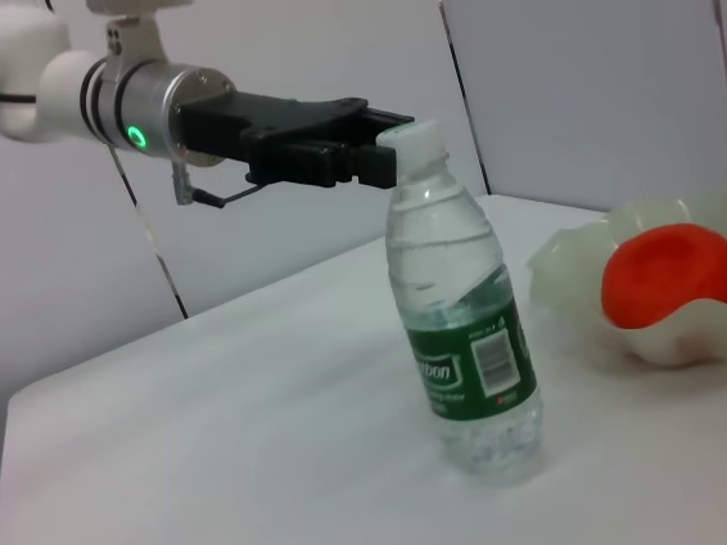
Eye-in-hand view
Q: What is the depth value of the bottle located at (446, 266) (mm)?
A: Roughly 379 millimeters.
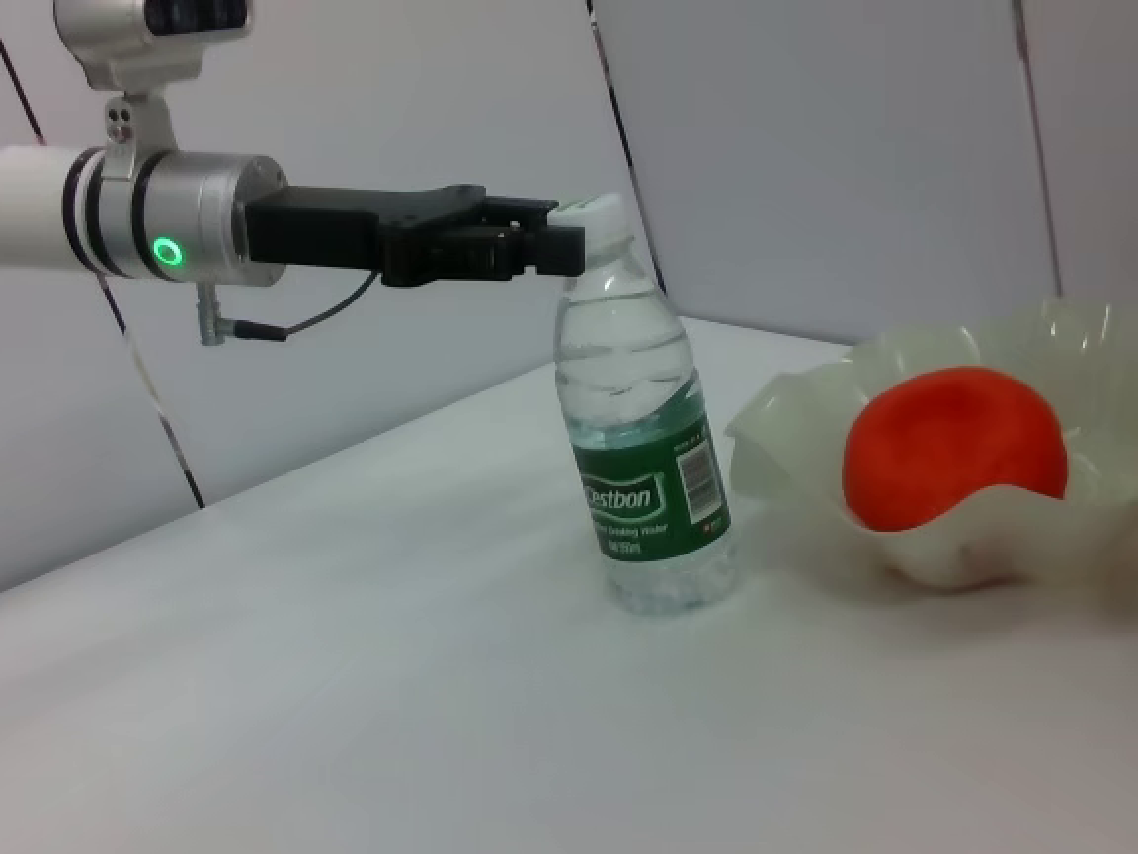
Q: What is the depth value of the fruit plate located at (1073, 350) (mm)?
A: Roughly 566 millimeters.
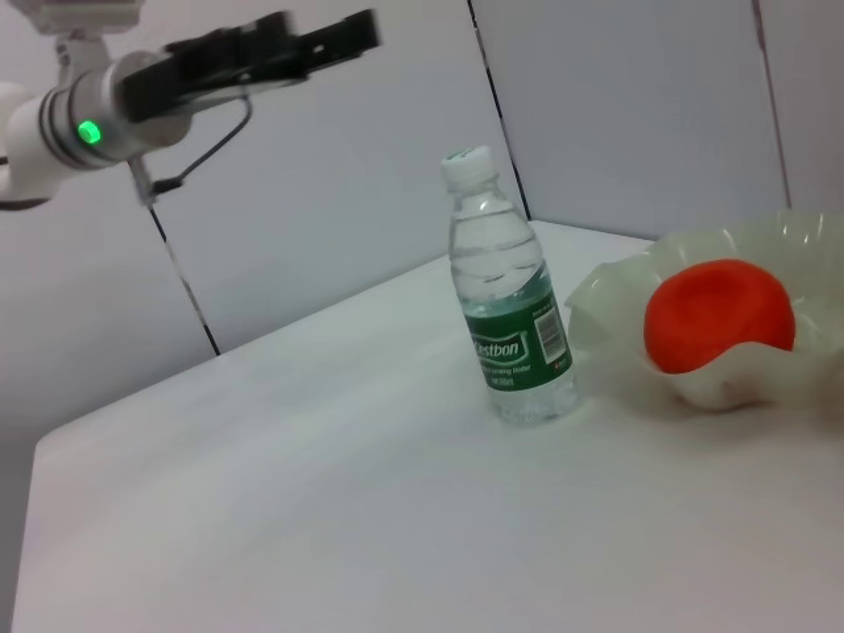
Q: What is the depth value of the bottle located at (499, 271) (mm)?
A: Roughly 487 millimeters.
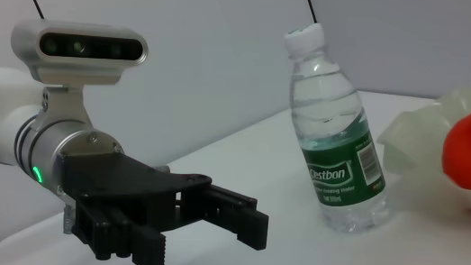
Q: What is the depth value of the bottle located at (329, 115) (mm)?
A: Roughly 445 millimeters.
